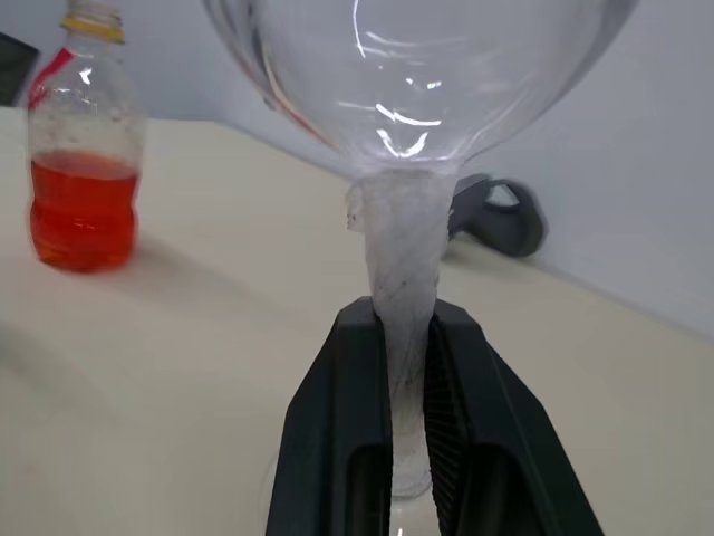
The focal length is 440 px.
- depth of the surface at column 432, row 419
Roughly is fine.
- 7 cm
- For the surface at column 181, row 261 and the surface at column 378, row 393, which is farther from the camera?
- the surface at column 181, row 261
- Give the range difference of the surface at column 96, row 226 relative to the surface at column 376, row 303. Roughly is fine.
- 18 cm
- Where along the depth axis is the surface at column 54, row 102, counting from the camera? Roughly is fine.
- 22 cm
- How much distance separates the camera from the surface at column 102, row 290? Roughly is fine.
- 26 cm
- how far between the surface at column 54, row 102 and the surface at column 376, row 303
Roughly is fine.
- 23 cm
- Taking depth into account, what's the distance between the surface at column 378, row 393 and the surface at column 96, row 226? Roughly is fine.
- 25 cm
